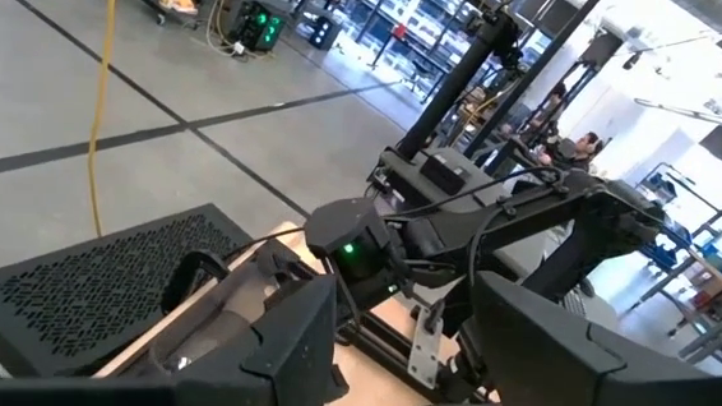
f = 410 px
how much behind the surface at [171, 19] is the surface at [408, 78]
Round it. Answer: approx. 1.5 metres
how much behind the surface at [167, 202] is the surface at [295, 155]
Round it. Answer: approx. 1.1 metres
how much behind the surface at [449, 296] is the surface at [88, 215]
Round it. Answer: approx. 0.8 metres
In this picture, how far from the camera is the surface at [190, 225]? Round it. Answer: approx. 1.0 metres
